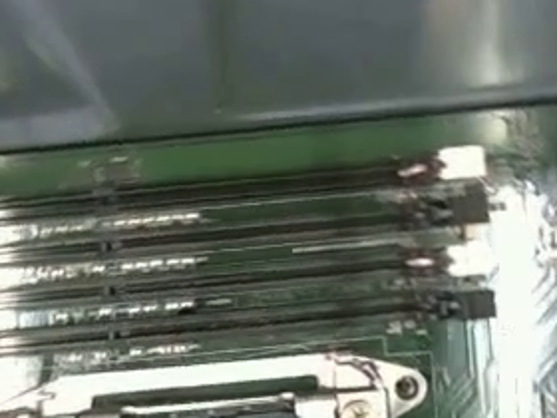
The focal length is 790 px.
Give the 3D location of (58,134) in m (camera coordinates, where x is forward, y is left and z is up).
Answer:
(0.176, 0.049, 0.017)

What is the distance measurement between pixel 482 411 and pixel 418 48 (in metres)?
0.09

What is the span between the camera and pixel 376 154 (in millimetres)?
187

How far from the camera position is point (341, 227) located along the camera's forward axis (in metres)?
0.18

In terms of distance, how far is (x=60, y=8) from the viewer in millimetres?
100

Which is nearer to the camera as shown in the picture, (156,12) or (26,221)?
(156,12)

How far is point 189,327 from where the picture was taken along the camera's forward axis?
0.18 metres

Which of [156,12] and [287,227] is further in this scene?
[287,227]

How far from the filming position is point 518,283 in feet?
0.62

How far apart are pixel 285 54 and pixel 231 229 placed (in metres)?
0.06

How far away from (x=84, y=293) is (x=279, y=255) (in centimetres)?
4.6

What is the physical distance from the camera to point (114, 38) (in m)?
0.11

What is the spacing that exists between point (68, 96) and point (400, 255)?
83 mm

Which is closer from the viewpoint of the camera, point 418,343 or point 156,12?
point 156,12

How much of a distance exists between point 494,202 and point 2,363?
0.12 meters

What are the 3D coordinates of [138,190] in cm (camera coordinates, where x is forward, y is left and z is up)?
(18.2, 3.2, 0.4)

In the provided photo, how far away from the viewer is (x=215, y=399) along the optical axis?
0.588 ft

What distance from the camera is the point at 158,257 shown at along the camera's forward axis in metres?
0.18

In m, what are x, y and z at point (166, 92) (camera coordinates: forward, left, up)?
(0.149, 0.021, 0.022)

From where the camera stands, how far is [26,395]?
6.98 inches

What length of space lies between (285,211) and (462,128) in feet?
0.15
